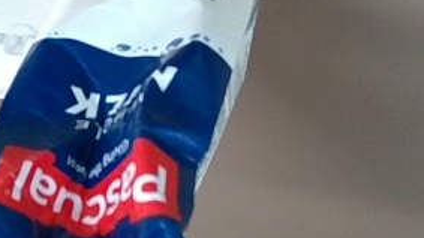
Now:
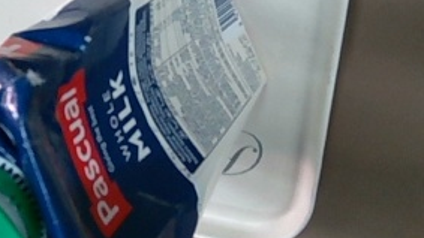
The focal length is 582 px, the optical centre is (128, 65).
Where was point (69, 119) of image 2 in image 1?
moved
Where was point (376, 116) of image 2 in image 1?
hidden
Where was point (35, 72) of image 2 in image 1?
moved
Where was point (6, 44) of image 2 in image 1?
moved
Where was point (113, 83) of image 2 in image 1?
moved
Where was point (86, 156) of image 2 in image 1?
moved
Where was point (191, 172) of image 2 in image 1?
moved
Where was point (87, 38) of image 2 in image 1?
moved
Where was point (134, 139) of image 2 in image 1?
moved
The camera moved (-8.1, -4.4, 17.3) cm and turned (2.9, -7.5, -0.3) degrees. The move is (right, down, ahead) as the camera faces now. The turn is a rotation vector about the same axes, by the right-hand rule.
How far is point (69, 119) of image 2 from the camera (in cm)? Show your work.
Same point in image 1: it moved, so can't triangulate
Depth by eye ~ 12.6 cm
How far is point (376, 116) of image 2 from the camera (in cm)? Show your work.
Same point in image 1: hidden, so can't triangulate
Depth by eye ~ 28.0 cm
